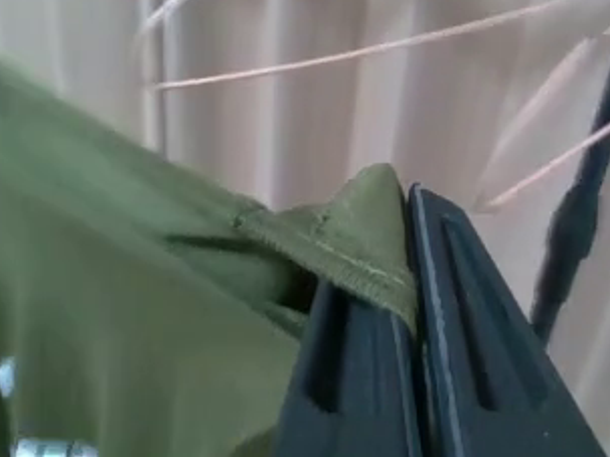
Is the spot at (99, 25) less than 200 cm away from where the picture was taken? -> Yes
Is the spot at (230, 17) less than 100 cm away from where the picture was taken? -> Yes
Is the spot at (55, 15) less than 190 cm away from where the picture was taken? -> Yes
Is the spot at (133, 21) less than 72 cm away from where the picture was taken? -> No
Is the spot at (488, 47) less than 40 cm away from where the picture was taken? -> No
